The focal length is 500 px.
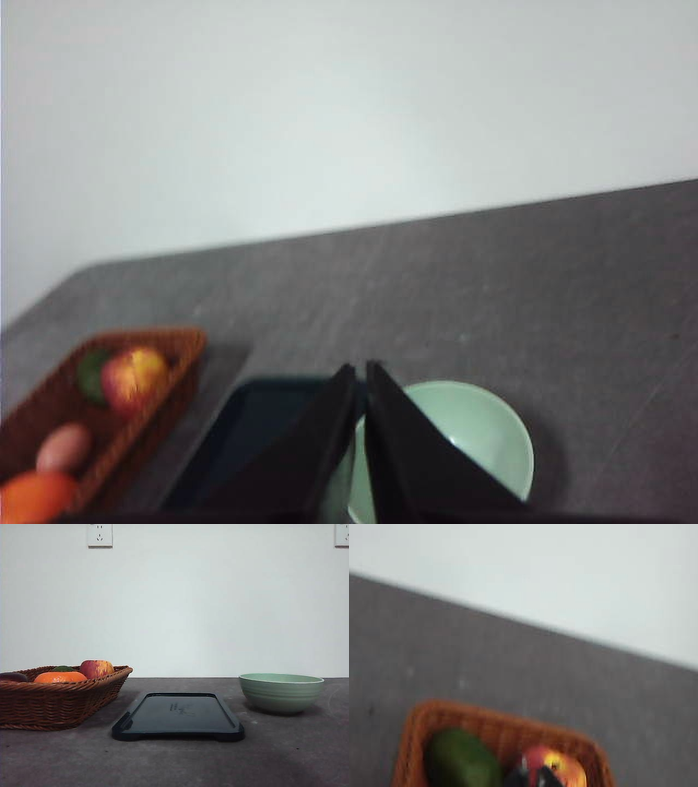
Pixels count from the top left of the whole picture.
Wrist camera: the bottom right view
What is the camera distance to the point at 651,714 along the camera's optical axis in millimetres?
709

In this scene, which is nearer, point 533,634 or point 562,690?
point 562,690

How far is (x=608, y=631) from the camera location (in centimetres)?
82.2

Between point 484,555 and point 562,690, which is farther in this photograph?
point 484,555

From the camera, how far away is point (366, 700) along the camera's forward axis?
1.767ft

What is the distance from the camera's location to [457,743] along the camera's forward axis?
0.437 m

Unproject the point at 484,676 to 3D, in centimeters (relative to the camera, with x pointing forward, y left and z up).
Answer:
(64.3, 4.9, -2.7)

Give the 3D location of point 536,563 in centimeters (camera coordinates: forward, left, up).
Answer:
(74.7, -2.0, 13.6)

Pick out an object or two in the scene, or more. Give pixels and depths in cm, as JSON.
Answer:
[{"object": "dark green fruit", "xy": [462, 769], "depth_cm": 42.5}]

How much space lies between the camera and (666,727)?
2.277 feet

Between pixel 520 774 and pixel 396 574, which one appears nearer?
pixel 520 774

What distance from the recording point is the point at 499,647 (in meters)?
0.711

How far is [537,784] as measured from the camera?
0.376 feet

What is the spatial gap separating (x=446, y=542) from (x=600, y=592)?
0.243m

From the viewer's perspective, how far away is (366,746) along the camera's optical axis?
1.596 feet

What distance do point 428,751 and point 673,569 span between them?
0.494m

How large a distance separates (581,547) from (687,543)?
0.515 feet

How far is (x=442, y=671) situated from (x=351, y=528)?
0.251 m
